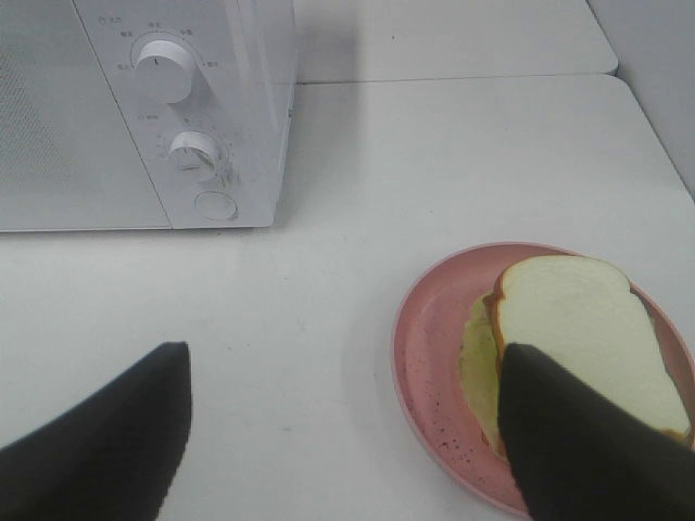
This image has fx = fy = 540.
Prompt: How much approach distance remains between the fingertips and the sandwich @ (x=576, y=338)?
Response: about 21.3 cm

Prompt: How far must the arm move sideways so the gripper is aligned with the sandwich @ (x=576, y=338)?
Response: right by 15.7 cm

